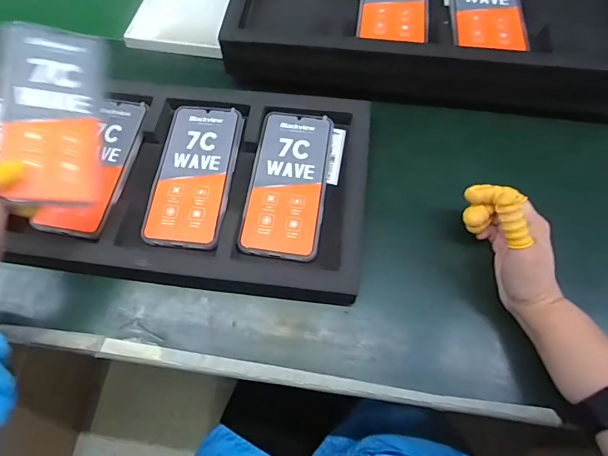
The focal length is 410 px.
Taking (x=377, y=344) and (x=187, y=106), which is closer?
(x=377, y=344)

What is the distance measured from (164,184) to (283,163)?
12.7cm

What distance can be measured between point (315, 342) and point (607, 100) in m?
0.394

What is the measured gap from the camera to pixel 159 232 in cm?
40.6

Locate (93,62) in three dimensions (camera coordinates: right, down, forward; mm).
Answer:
(-200, -156, 366)

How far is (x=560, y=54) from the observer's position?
413 millimetres

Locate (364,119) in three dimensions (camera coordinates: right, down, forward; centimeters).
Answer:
(6.5, -12.0, 44.4)

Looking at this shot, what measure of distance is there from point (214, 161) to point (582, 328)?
0.359 meters

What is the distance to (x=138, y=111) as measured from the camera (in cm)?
45.5

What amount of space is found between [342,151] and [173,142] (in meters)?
0.188

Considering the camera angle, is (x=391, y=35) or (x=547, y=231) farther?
(x=391, y=35)

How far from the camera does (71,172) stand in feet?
1.134

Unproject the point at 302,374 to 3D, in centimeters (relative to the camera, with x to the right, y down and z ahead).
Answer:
(-0.3, 12.7, 37.8)

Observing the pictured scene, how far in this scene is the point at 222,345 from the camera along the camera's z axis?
1.274ft

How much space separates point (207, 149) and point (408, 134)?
23.4cm

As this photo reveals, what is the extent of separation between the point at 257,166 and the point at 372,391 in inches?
9.43

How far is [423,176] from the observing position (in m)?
0.462

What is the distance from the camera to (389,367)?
382 mm

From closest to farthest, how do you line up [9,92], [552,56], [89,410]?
1. [9,92]
2. [552,56]
3. [89,410]

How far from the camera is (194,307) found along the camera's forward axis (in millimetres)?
400

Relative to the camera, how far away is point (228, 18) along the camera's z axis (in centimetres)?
43.2

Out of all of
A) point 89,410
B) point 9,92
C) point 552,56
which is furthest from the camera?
point 89,410
